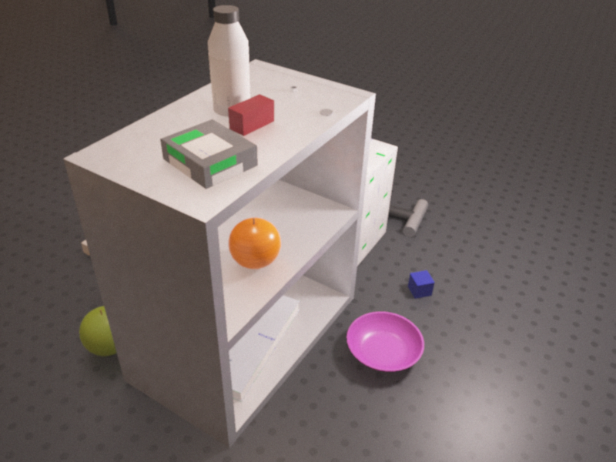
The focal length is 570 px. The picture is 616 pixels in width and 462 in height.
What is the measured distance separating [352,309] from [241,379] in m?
0.27

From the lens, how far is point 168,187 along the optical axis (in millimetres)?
620

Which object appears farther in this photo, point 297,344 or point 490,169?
point 490,169

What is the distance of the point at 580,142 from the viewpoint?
1.56 meters

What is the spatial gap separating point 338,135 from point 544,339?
0.51 m

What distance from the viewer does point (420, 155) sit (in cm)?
148.3

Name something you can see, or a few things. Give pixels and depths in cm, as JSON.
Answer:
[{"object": "box", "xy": [209, 153], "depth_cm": 62.4}, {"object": "bottle", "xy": [228, 60], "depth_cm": 70.4}, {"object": "bowl", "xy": [385, 341], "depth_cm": 98.4}, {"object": "block", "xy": [420, 284], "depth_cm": 105.4}]

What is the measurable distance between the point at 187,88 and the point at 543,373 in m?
1.30

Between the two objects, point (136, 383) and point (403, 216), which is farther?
point (403, 216)

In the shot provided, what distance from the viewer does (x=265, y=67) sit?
881 mm

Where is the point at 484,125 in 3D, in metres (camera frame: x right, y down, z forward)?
(0.500, -0.300, 1.626)

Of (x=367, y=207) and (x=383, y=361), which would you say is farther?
(x=367, y=207)

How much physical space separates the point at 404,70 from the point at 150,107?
0.84 m

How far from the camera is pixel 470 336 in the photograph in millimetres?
1004

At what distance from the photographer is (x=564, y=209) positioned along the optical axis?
4.310ft

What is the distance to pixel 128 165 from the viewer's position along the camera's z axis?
2.142 feet

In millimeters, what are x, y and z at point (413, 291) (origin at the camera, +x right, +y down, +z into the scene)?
(198, 113, 1072)

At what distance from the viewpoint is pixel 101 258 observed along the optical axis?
0.74 meters
